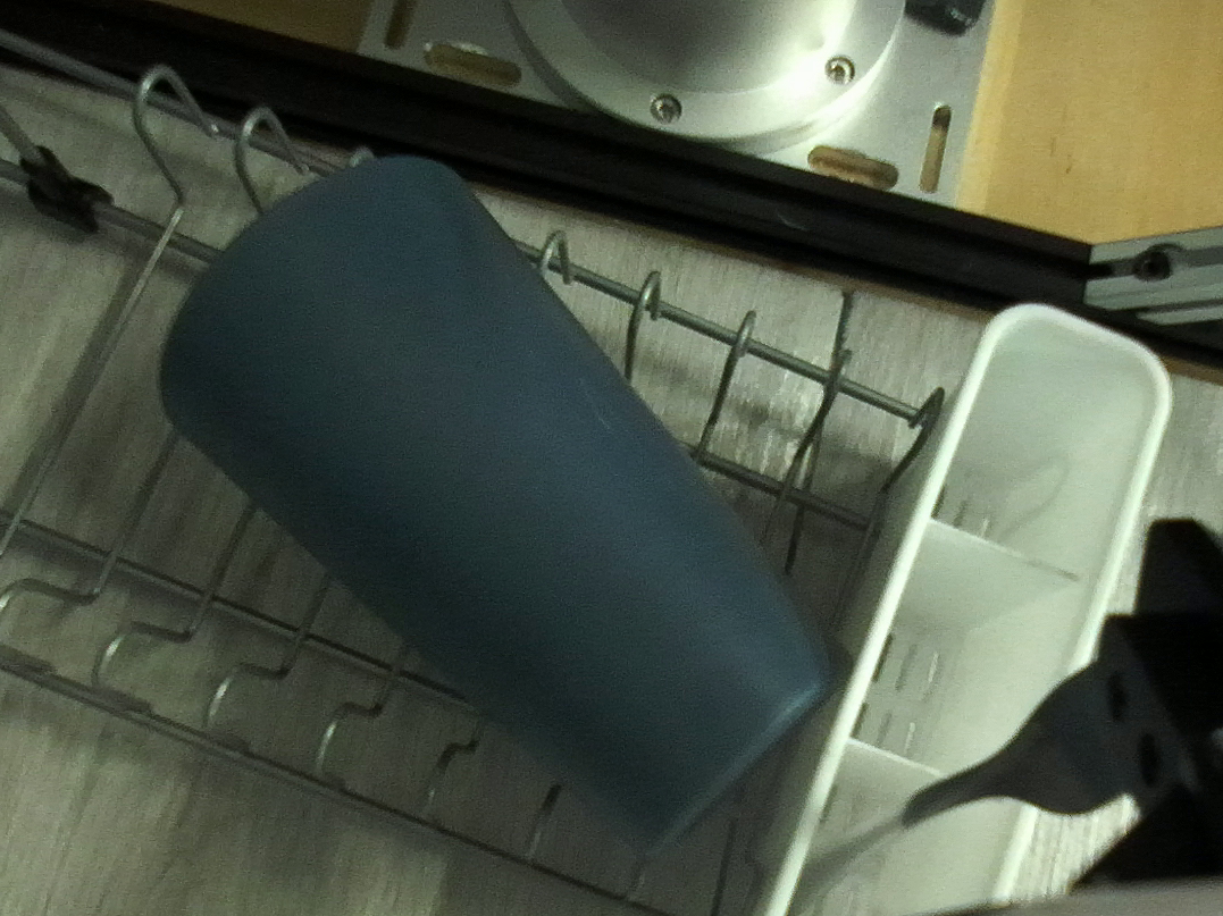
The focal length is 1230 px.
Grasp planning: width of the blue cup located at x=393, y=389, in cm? Somewhere near 7.3 centimeters.
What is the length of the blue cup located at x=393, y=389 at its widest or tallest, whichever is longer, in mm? close to 149 millimeters
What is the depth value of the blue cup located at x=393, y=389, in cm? It's about 24.6 centimeters away.
